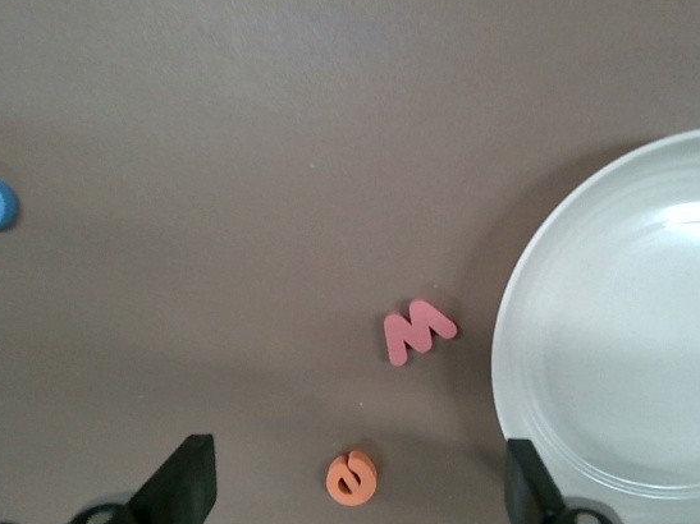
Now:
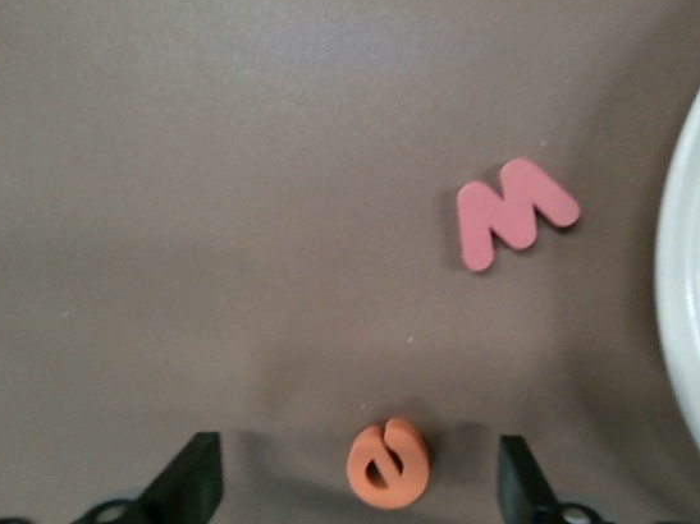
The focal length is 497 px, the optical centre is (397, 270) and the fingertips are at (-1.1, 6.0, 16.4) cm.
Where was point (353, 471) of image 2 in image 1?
[330, 483]
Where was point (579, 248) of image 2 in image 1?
[459, 348]
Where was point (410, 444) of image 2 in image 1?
[364, 467]
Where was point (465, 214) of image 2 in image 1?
[388, 333]
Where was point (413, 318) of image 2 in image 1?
[362, 392]
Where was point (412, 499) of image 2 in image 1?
[367, 499]
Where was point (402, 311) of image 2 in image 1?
[355, 387]
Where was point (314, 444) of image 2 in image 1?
[304, 467]
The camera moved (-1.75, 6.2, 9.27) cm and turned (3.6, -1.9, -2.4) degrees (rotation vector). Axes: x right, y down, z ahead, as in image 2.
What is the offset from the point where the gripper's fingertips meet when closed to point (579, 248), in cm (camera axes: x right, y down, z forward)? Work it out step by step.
Same point in image 1: (459, 348)
Lens distortion: small
Without the rotation = (459, 348) rotated by (-3.6, 1.9, 2.4) degrees = (473, 384)
Shift in y = 384 − 248 = 136 px
Pixels from centre = 384 − 270 = 114 px
Depth = (focal length × move down − pixels from centre × move ahead) ÷ shift = (497 × 6.2 − 114 × 9.27) ÷ 136 = (3081.4 − 1056.78) ÷ 136 = 2024.62 ÷ 136 = 14.9 cm
Right of the camera = (x − centre x) × depth ÷ focal length = (579 − 397) × 14.9 ÷ 497 = 5.5 cm
Down from the camera = (y − centre y) × depth ÷ focal length = (248 − 270) × 14.9 ÷ 497 = -0.7 cm
Offset = (right, down, depth) − fingertips = (5.5, -0.7, 14.9) − (-1.1, 6.0, 16.4) = (6.6, -6.7, -1.5) cm
Between the fingers? no
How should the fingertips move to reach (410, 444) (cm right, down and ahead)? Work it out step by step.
Same point in image 1: (364, 467)
Lens distortion: small
Without the rotation = (364, 467) rotated by (-3.6, 1.9, 2.4) degrees = (371, 502)
Shift in y = 502 − 444 = 58 px
Pixels from centre = 502 − 270 = 232 px
Depth = (focal length × move down − pixels from centre × move ahead) ÷ shift = (497 × 6.2 − 232 × 9.27) ÷ 58 = (3081.4 − 2150.64) ÷ 58 = 930.76 ÷ 58 = 16.0 cm
Right of the camera = (x − centre x) × depth ÷ focal length = (410 − 397) × 16.0 ÷ 497 = 0.4 cm
Down from the camera = (y − centre y) × depth ÷ focal length = (444 − 270) × 16.0 ÷ 497 = 5.6 cm
Offset = (right, down, depth) − fingertips = (0.4, 5.6, 16.0) − (-1.1, 6.0, 16.4) = (1.5, -0.4, -0.4) cm
Between the fingers? yes
